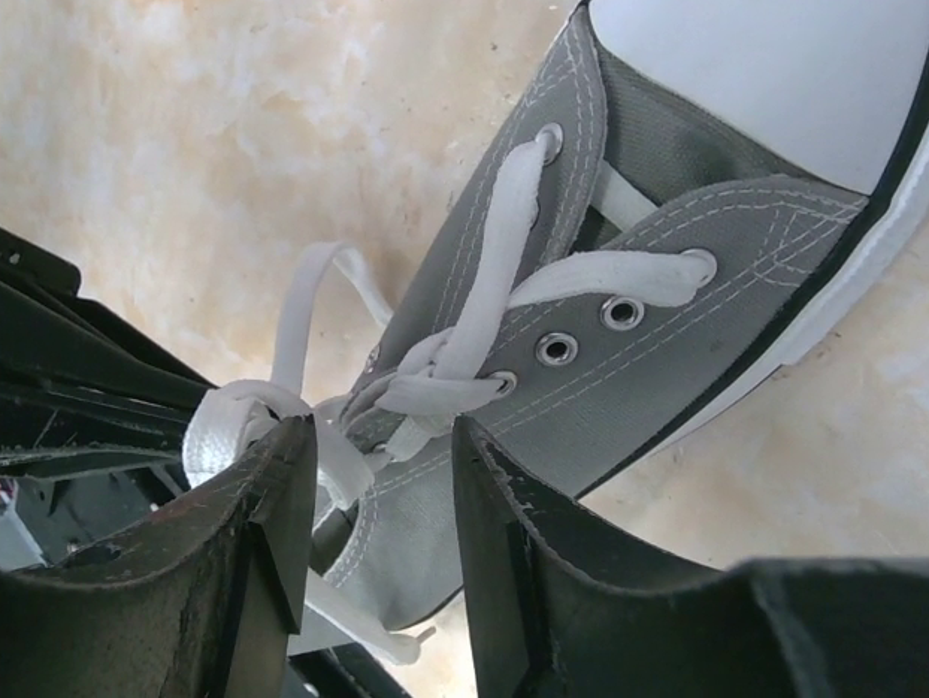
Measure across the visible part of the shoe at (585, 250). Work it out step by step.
Actual span ≈ 8.4 cm
Edge pixels: (489, 148), (729, 404)
Span in pixels = sqrt((729 - 489)^2 + (404 - 148)^2) = 351 px
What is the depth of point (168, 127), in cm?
29.6
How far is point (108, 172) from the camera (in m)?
0.329
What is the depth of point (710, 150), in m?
0.128
